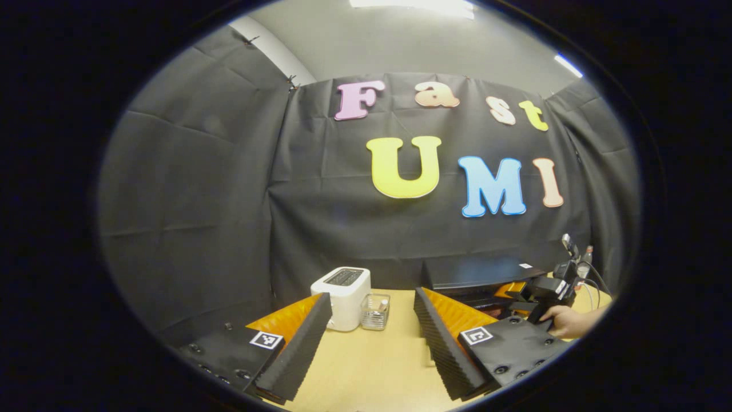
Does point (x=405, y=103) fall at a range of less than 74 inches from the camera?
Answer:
Yes
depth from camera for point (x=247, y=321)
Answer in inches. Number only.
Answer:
20.5
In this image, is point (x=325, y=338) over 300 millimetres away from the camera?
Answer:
Yes
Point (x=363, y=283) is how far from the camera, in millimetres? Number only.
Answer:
508
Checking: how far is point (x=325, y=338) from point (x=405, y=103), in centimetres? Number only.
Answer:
120.4
